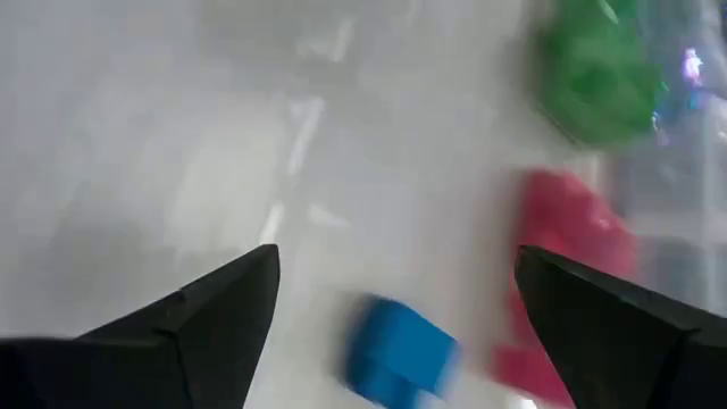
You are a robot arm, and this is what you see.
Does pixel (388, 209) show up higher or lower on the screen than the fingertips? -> higher
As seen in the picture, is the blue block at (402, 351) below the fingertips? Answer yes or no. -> yes
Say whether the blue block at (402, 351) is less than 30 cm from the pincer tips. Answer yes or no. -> yes
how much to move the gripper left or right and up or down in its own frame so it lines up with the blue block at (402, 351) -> right 1.5 cm, down 10.5 cm
